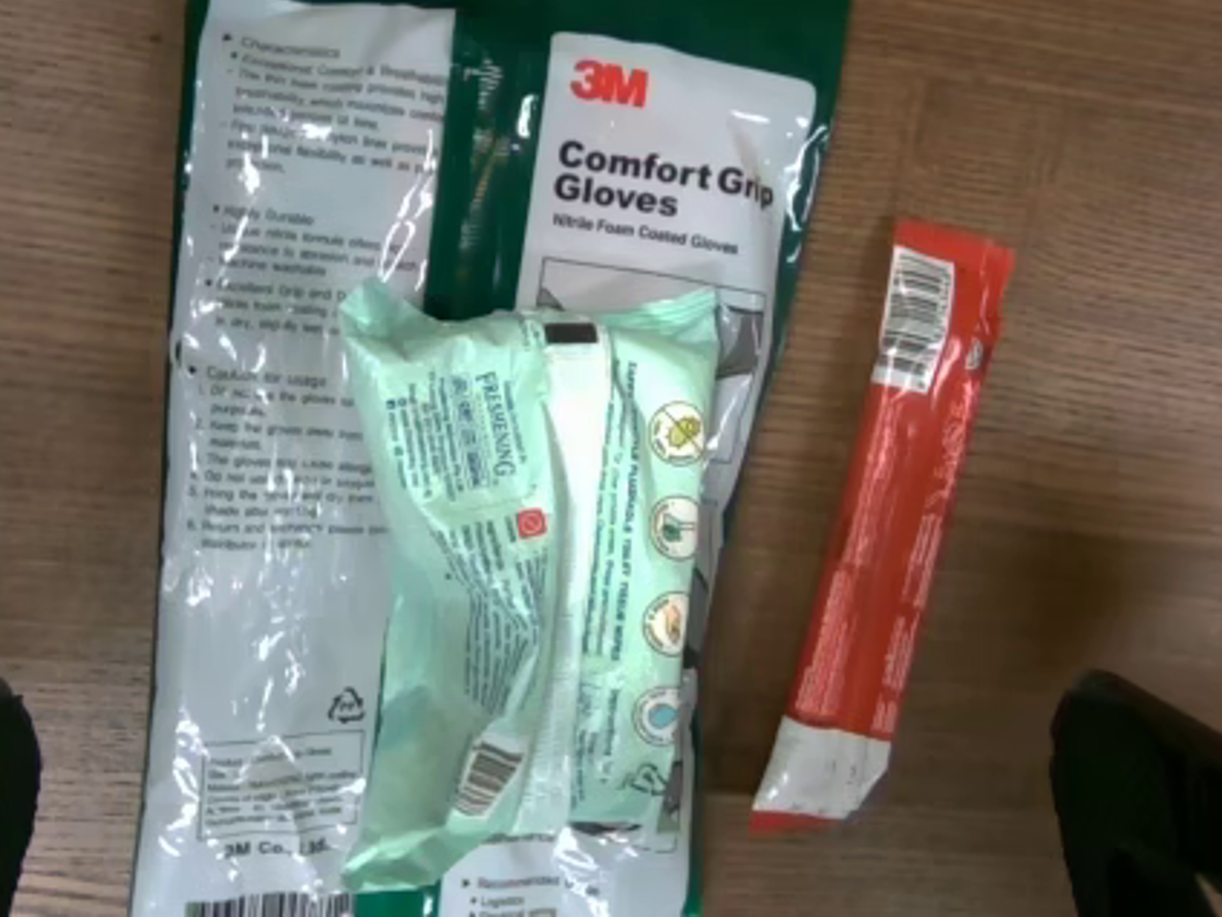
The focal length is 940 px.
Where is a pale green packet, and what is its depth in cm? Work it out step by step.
Position in the image: (528, 408)
Edge pixels: (530, 312), (530, 831)
Size in pixels = 831 - 312 = 519 px
Actual size: about 10.8 cm
Depth = focal length * actual size / size in pixels = 940 * 10.8 / 519 = 19.6 cm
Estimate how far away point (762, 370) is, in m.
0.211
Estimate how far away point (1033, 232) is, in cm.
23.0
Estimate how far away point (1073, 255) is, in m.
0.232
